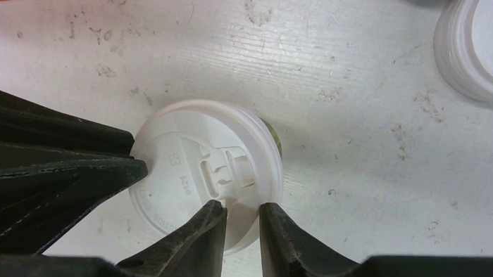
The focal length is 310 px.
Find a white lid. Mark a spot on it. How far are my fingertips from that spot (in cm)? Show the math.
Where the fingertips would meet: pixel (240, 205), depth ~ 14.9 cm
White lid: pixel (204, 144), depth ~ 14.8 cm
Forward = object depth - fingertip depth = 14.8 - 14.9 = -0.1 cm
Right of the fingertips ~ -1.7 cm
Down from the fingertips ~ -3.0 cm
Total distance = sqrt(forward**2 + right**2 + down**2) = sqrt((-0.1)**2 + (-1.7)**2 + (-3.0)**2) = 3.4 cm
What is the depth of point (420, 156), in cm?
24.1
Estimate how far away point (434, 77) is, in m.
0.227
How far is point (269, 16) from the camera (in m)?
0.245
